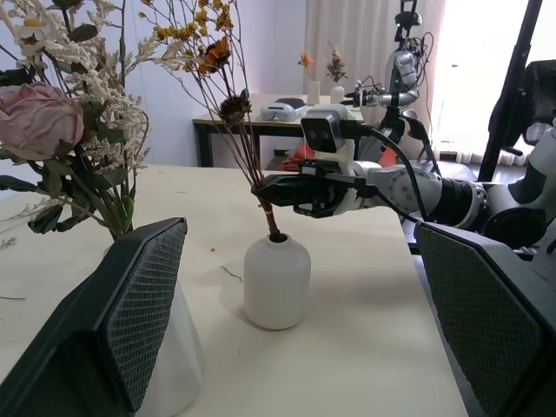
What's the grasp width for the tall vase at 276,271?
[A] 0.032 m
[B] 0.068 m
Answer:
[B]
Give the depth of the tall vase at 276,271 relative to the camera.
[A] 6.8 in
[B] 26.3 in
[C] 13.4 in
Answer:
[C]
